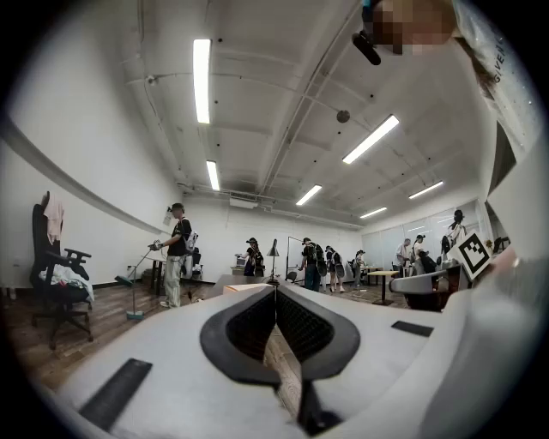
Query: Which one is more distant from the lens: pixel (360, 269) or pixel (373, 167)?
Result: pixel (360, 269)
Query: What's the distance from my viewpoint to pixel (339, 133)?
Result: 2.49 m
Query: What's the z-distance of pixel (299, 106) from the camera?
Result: 1.78 m
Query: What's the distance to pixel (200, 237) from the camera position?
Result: 4.23 m
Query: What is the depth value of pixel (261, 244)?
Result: 4.75 m
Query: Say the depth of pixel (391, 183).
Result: 3.91 m
